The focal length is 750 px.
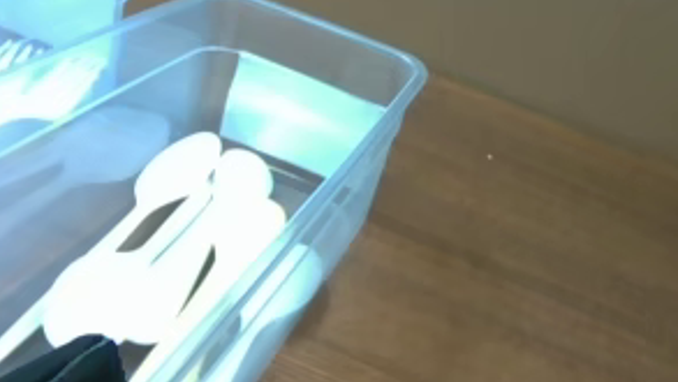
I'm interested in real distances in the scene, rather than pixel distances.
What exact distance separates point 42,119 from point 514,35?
359 mm

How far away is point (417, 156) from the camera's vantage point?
20.01 inches

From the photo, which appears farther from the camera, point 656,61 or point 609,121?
point 609,121

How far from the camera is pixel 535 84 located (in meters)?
0.607

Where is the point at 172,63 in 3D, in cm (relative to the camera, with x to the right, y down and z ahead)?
(-8.5, -6.7, 41.1)

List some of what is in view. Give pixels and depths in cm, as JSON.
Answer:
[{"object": "spoon container", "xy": [348, 160], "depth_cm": 30.8}]

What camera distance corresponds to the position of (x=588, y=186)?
20.66 inches

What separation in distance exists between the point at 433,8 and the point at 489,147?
5.52 inches

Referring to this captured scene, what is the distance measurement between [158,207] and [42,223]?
1.98 inches

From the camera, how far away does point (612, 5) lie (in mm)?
548

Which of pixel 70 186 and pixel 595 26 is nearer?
pixel 70 186

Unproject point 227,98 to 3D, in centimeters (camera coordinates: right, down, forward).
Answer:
(-6.1, -5.4, 44.8)

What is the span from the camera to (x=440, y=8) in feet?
1.990

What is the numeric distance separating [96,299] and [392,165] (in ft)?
0.689

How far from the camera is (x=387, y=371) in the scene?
1.144 feet

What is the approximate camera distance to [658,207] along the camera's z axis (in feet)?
1.707

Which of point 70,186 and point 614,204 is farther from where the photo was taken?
point 614,204

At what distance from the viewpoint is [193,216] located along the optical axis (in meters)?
0.388
